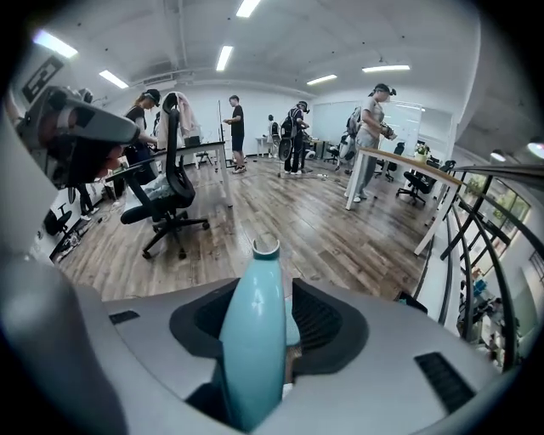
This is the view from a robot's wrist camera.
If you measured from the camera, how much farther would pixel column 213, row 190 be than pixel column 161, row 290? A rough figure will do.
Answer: 140 centimeters
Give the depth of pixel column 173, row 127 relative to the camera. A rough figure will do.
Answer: 58 centimeters
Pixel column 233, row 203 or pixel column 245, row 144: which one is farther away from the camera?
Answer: pixel column 245, row 144
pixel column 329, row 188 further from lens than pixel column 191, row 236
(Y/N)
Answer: Y
